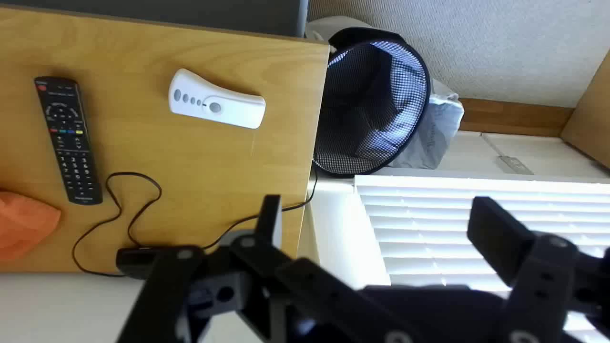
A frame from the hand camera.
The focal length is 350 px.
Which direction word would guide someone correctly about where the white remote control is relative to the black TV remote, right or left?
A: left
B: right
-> B: right
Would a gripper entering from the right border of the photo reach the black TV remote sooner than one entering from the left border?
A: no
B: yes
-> A: no
